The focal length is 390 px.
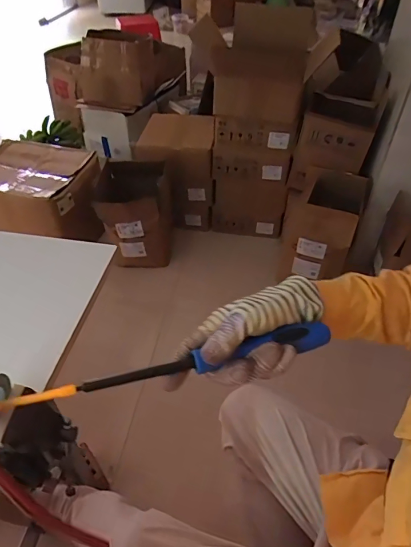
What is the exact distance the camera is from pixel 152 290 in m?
1.672

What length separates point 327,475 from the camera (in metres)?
0.580

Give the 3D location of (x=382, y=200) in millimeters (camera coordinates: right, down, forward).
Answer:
(699, -288, 1566)

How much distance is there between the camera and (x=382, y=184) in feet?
5.086

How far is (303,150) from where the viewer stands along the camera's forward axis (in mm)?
1584

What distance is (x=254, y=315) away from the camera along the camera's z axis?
1.169ft

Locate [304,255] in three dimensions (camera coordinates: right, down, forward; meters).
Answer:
(0.379, -0.067, 1.503)

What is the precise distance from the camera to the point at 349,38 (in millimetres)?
1598

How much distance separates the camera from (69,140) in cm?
208.1

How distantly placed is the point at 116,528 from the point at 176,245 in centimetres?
144.9

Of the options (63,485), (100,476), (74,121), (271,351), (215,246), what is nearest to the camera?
(271,351)

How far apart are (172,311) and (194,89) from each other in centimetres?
153.8

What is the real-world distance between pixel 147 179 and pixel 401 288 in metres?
1.264

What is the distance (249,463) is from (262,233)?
52.12 inches

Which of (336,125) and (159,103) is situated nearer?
(336,125)

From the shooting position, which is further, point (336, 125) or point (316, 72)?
point (316, 72)

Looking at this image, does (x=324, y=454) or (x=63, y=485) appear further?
(x=63, y=485)

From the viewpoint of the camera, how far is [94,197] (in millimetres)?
1419

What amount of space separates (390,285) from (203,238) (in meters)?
1.473

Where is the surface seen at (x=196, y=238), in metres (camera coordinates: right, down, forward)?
(-0.042, -0.167, 1.887)

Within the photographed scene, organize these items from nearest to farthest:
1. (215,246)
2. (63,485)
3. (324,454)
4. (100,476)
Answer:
(324,454)
(63,485)
(100,476)
(215,246)

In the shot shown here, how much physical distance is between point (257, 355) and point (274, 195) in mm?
1457

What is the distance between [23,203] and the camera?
1.426 m
